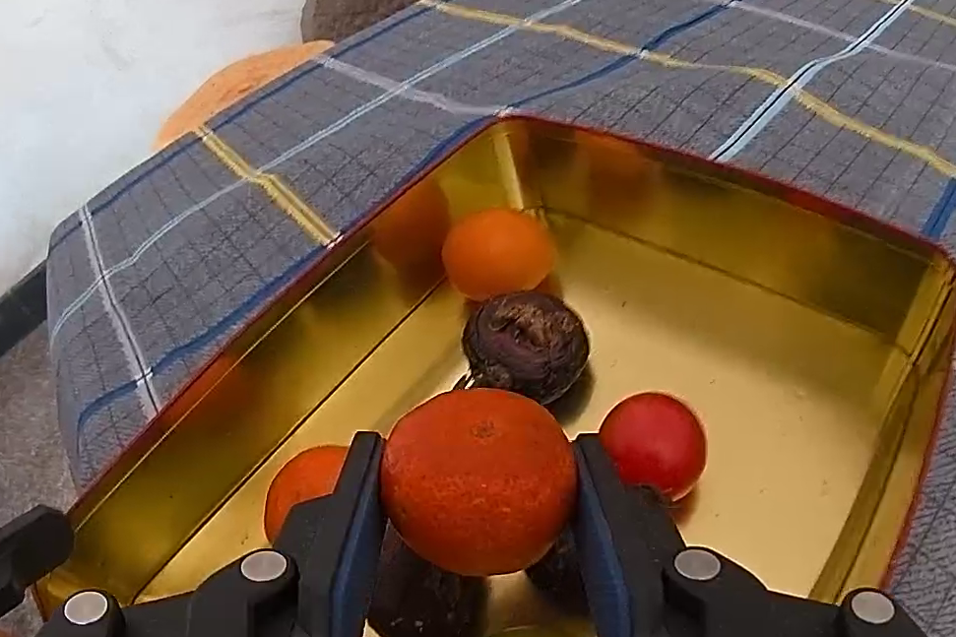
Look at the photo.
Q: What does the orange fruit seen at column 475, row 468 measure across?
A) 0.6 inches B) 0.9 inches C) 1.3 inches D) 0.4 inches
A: C) 1.3 inches
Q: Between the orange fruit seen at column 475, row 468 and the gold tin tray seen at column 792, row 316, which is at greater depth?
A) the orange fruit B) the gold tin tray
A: B) the gold tin tray
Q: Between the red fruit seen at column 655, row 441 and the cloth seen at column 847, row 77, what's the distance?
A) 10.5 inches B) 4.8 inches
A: A) 10.5 inches
